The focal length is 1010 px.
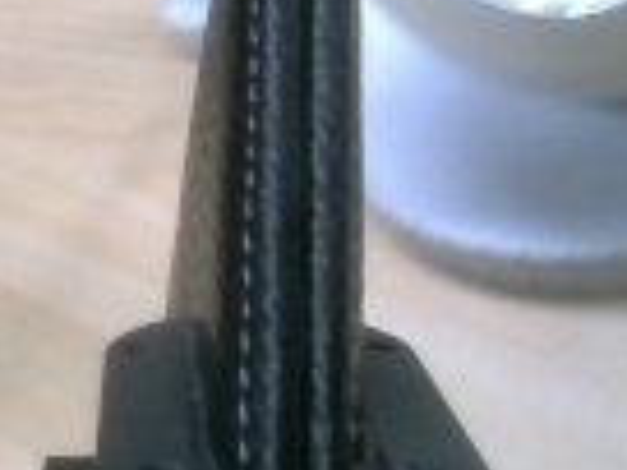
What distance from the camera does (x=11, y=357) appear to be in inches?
12.34

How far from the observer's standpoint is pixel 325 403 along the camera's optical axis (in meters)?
0.081

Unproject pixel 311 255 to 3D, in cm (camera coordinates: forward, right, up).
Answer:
(8.5, -0.1, -0.2)

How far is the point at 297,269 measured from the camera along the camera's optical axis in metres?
0.085

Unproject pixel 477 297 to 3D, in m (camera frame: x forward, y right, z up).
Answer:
(0.245, 0.037, -0.015)

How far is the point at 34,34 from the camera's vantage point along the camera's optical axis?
41.6cm

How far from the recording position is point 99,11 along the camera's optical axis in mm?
399

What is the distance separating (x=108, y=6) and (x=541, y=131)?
21.0 centimetres

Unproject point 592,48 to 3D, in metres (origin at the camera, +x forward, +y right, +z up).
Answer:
(0.212, 0.053, 0.036)

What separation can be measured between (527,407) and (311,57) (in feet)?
0.487

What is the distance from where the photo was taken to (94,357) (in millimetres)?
296

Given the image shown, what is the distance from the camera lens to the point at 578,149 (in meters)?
0.241

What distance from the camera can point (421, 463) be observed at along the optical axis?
0.078m

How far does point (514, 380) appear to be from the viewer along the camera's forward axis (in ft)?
0.750

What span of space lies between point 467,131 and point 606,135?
0.034 metres
